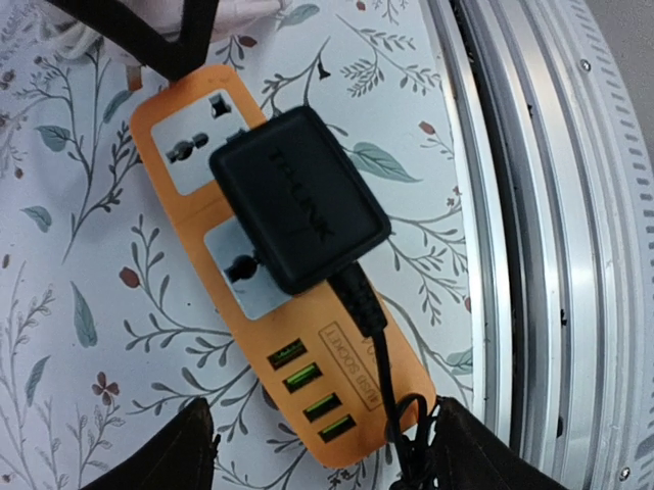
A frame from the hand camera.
The true width of the black boxy plug is 1.0in.
Of the orange power strip and the black boxy plug, the lower depth value goes to the black boxy plug.
